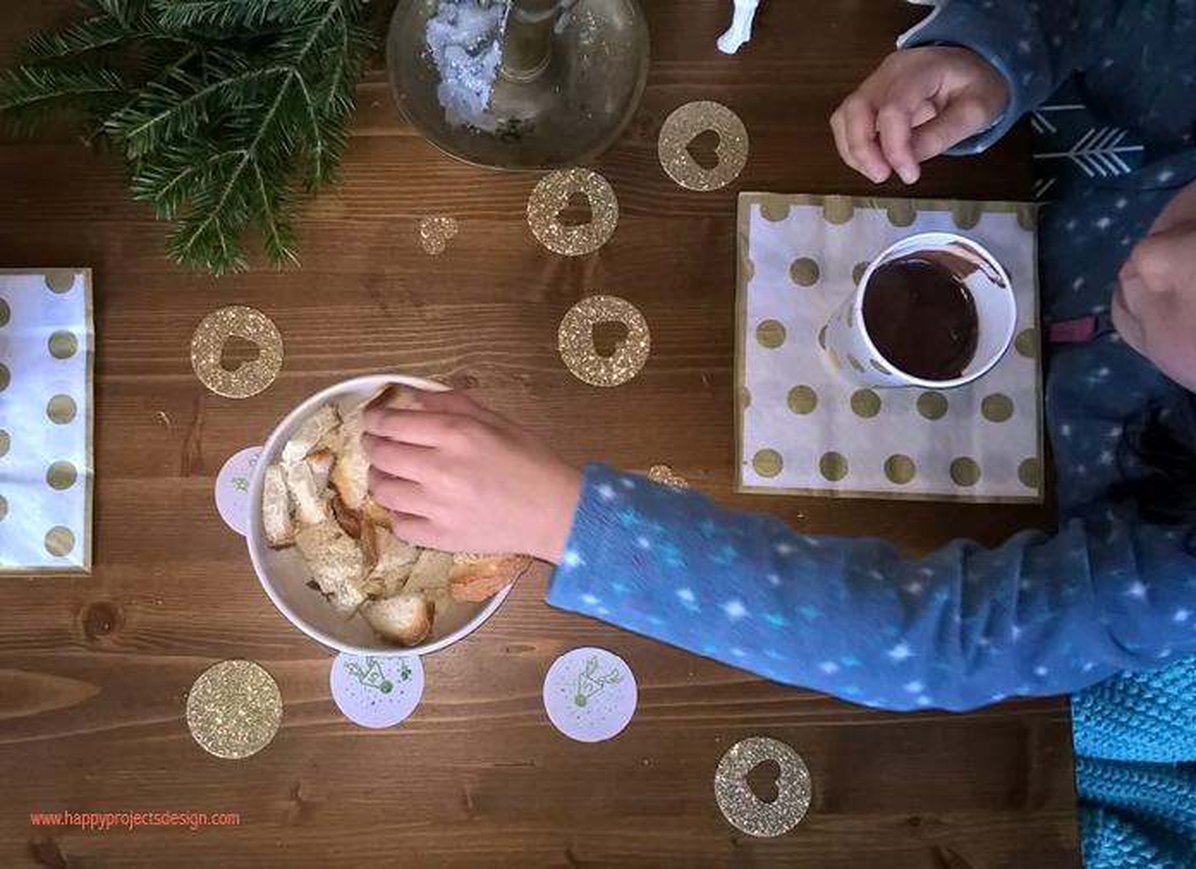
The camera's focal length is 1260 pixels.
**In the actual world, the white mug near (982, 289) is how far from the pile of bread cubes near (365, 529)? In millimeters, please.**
about 342 millimetres

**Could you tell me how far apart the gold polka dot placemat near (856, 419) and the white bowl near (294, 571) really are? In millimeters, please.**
about 312 millimetres

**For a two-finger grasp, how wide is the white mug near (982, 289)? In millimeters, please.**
about 80 millimetres

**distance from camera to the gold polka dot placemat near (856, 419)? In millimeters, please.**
about 697 millimetres

